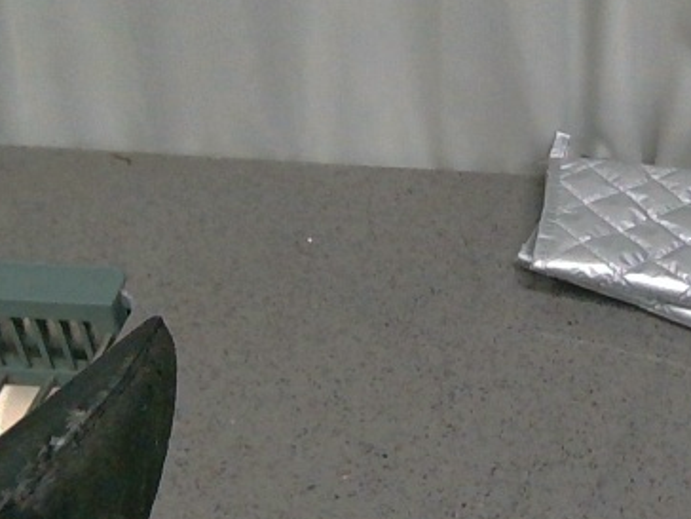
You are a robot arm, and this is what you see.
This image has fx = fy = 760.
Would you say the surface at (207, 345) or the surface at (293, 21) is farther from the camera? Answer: surface at (293, 21)
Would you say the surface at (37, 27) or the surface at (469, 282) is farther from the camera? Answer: surface at (37, 27)
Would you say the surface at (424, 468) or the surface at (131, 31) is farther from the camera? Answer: surface at (131, 31)
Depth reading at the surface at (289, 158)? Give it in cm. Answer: 67.7
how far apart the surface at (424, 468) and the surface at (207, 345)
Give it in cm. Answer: 16.4
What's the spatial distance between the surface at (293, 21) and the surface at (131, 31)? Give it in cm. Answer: 13.7
